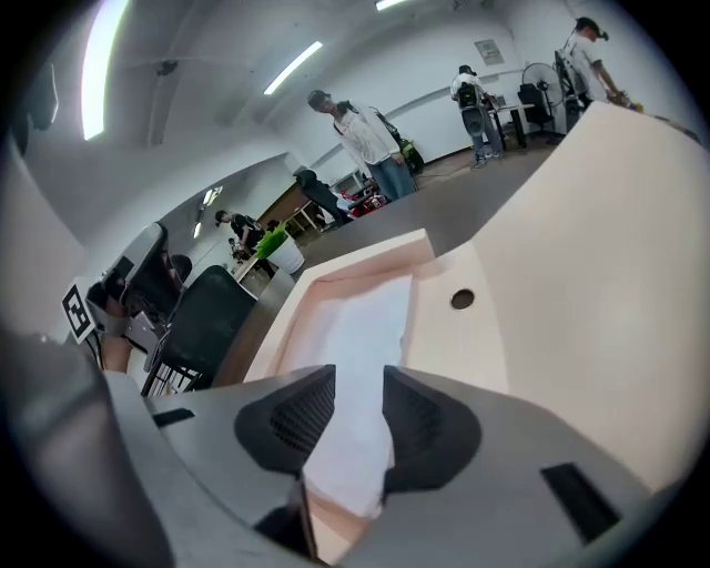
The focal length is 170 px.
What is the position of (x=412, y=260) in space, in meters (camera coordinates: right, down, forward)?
(0.073, -0.033, 0.223)

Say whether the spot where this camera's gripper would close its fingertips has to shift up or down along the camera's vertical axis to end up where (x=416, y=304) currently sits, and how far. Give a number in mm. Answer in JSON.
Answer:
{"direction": "up", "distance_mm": 28}

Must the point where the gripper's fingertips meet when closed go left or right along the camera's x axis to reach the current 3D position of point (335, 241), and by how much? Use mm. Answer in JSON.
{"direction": "left", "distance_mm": 67}

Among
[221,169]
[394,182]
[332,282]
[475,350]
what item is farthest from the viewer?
[221,169]

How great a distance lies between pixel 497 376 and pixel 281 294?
0.52m

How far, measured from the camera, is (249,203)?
4.73 metres

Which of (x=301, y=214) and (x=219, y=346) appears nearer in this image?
(x=219, y=346)

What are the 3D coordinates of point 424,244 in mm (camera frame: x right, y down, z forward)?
(81, -49, 198)

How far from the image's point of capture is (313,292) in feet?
0.88

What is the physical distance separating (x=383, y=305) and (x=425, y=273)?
0.240ft

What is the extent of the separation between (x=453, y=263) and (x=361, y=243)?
245mm

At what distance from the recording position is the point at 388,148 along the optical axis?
3.621 feet

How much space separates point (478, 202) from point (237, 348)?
27.73 inches

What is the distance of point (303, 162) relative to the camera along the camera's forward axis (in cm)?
358.5

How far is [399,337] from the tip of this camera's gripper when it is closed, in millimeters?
82

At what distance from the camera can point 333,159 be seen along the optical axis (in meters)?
3.55

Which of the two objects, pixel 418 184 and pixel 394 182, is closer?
pixel 394 182

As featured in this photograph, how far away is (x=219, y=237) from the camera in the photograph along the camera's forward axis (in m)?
5.62

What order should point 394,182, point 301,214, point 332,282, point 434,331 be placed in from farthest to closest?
point 301,214 → point 394,182 → point 332,282 → point 434,331

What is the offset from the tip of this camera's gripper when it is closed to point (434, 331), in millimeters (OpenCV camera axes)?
(85, -4, 55)

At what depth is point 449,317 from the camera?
0.528 feet

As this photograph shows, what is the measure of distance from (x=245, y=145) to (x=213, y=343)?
3.88 metres

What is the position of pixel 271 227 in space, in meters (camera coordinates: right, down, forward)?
(-2.754, -1.755, 4.744)

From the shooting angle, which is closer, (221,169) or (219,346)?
(219,346)

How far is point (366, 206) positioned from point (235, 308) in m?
1.20

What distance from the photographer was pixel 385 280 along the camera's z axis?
23.7 cm

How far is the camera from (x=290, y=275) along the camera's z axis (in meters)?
0.56
